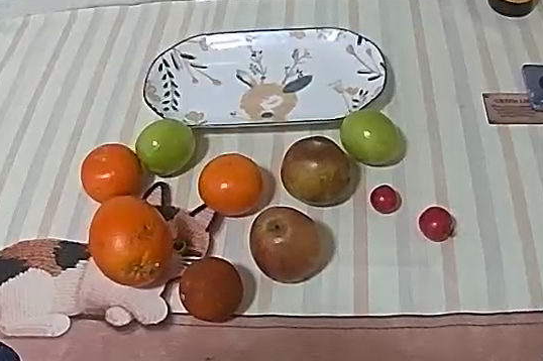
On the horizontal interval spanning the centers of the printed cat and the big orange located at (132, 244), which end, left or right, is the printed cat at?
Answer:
left
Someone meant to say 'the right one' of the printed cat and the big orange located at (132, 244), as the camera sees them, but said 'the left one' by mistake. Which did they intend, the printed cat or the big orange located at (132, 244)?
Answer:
the big orange
